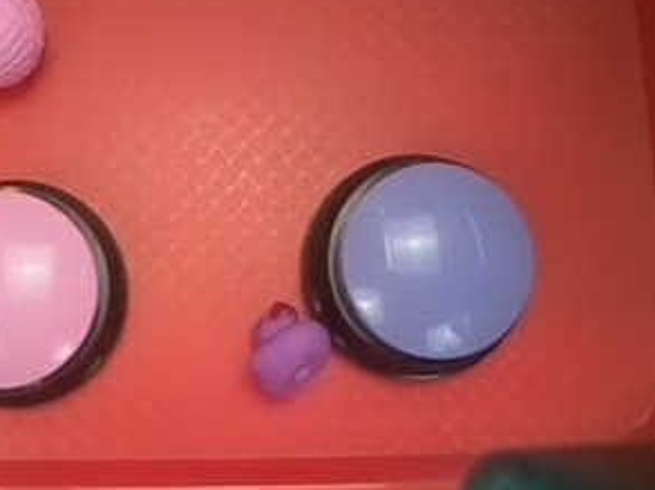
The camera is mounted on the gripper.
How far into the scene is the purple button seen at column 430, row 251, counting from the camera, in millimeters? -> 275 millimeters
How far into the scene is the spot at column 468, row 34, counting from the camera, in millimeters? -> 334 millimeters
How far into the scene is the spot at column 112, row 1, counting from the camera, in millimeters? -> 305 millimeters
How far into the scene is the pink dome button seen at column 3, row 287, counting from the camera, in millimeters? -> 241 millimeters
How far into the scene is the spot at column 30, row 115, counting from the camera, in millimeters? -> 290 millimeters
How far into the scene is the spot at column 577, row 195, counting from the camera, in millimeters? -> 332 millimeters
